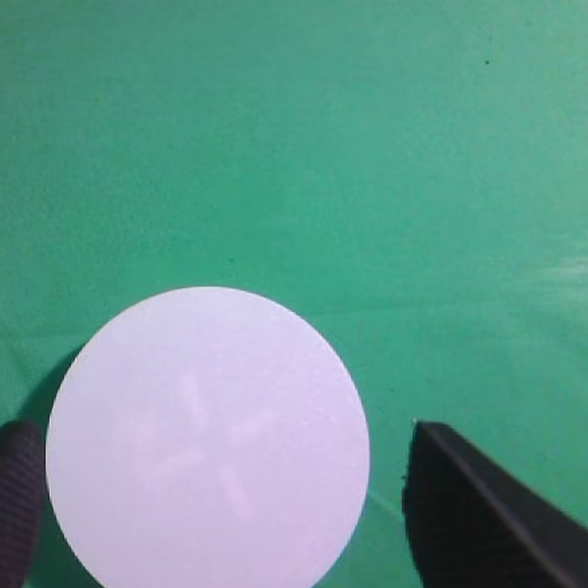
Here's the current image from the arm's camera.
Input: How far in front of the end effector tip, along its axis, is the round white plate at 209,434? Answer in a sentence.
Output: In the gripper's forward direction, the gap from the tips to the round white plate at 209,434 measures 106 millimetres.
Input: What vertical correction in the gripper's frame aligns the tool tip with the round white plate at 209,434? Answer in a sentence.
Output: The up/down move of the end effector in its own frame that lines it up with the round white plate at 209,434 is 60 millimetres down.
